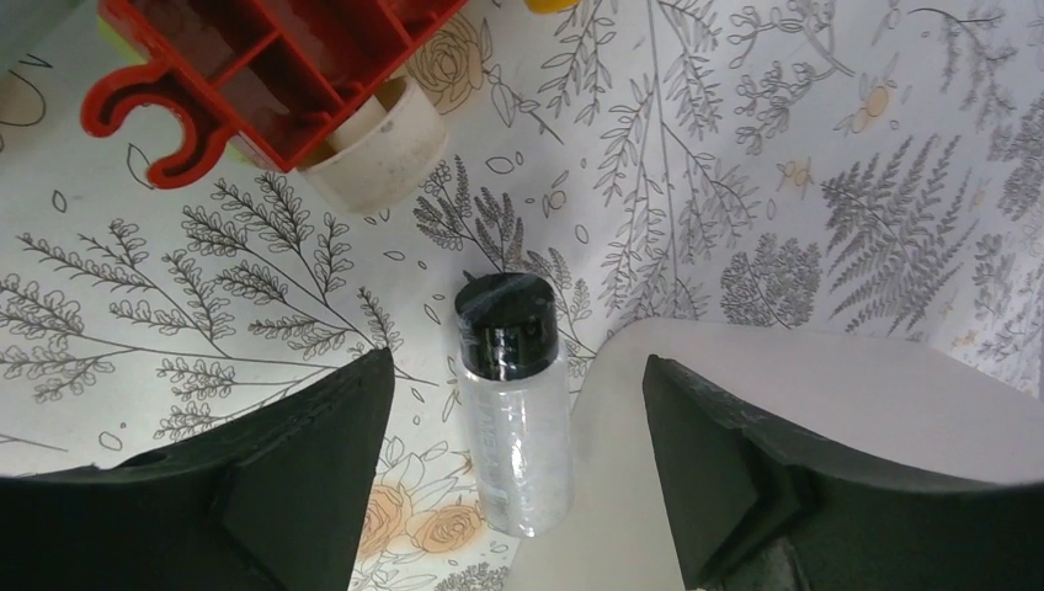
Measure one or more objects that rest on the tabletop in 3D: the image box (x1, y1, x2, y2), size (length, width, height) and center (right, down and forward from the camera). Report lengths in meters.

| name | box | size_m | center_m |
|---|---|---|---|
| clear bottle with black cap | [456, 273, 574, 537] | [0.090, 0.031, 0.034] | [-0.005, 0.036, 0.175] |

